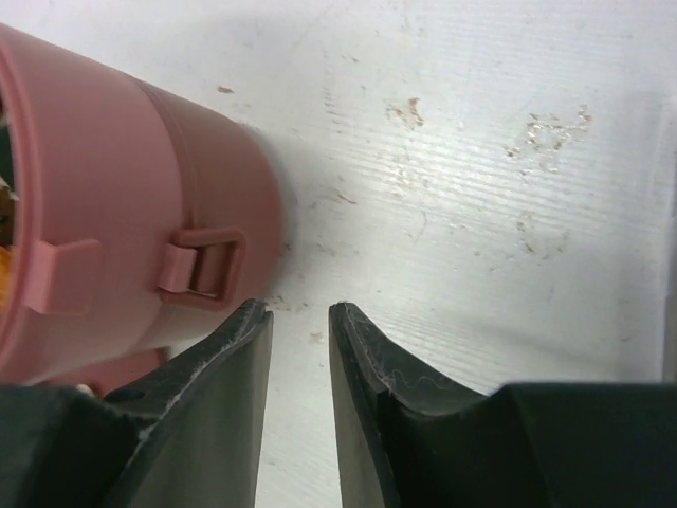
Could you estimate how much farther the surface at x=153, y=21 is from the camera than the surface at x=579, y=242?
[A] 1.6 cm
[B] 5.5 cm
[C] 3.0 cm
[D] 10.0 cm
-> D
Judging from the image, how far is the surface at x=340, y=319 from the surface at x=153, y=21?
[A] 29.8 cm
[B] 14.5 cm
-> A
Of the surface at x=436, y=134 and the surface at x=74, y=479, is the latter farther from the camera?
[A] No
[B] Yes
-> A
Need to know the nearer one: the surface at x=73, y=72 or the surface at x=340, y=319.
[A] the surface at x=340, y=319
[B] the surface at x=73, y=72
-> A
